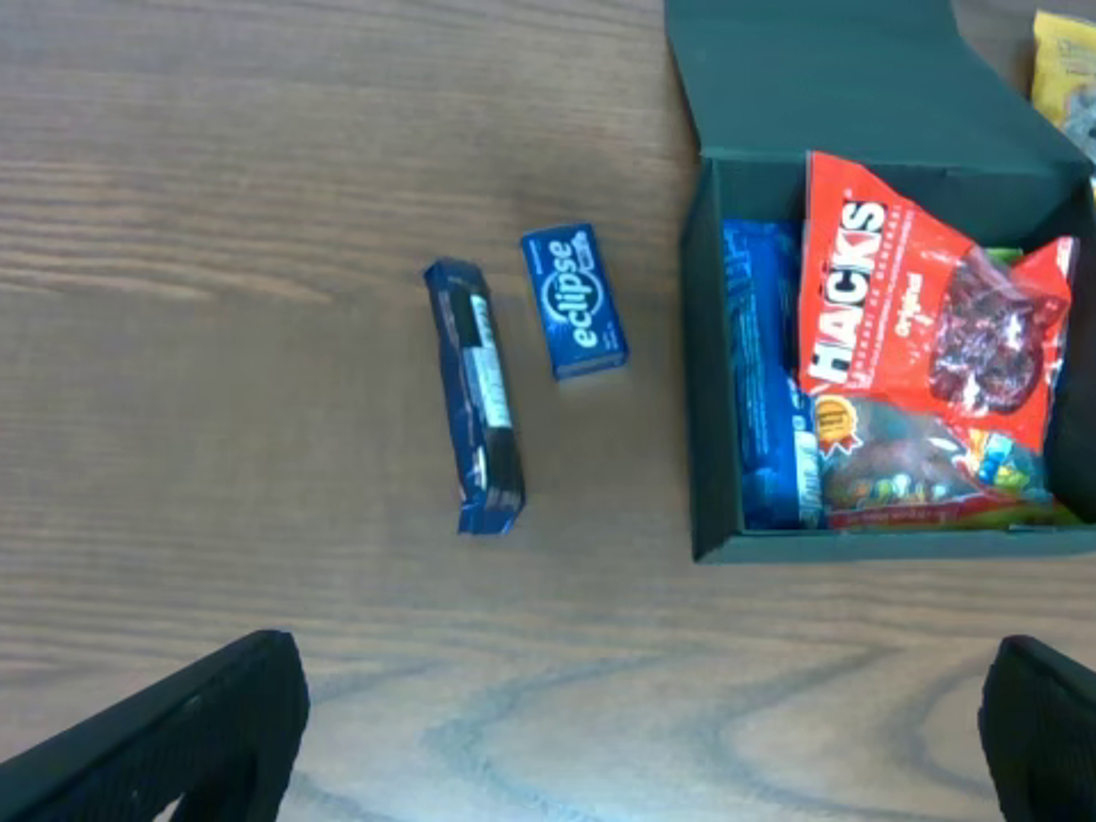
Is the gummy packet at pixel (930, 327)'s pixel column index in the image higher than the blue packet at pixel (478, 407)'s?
yes

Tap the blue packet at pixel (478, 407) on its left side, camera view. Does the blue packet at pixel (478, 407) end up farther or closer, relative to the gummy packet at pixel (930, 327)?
closer

